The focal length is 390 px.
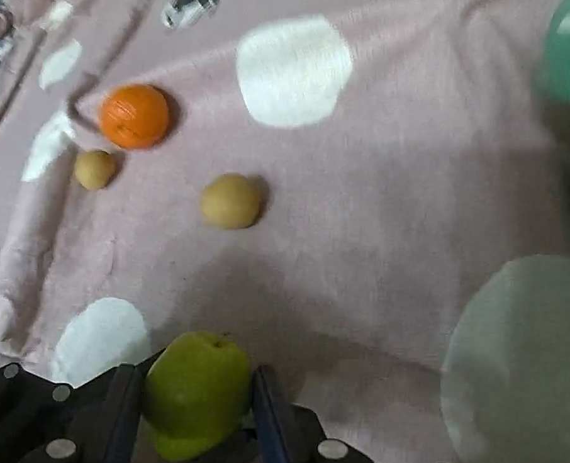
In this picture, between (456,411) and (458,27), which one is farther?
(458,27)

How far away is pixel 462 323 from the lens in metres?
0.122

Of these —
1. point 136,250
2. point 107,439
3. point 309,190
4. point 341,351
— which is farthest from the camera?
point 136,250

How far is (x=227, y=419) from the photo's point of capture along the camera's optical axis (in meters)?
0.103

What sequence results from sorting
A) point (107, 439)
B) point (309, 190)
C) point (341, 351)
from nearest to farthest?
point (107, 439)
point (341, 351)
point (309, 190)

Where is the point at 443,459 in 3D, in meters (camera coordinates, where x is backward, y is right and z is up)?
(-0.106, 0.058, -0.072)

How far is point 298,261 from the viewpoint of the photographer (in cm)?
16.6

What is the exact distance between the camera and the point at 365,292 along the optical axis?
0.149m

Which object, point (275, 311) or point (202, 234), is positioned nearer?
point (275, 311)

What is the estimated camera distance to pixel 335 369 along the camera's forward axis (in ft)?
0.459

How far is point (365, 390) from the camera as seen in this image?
13.2 centimetres

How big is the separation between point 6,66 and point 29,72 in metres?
0.058

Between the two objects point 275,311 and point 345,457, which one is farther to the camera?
point 275,311

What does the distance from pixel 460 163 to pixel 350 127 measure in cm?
5.9

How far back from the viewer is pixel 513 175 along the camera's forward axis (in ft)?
0.403

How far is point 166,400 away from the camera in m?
0.099

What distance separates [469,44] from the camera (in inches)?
5.68

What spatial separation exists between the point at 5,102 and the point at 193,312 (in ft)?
1.359

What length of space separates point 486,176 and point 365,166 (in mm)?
56

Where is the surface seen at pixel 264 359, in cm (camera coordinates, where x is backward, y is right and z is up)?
(-15.3, -0.7, -5.2)

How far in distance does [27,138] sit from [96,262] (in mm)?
211

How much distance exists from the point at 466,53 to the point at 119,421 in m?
0.186

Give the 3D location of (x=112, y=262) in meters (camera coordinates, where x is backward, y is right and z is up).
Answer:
(-0.206, -0.099, -0.017)
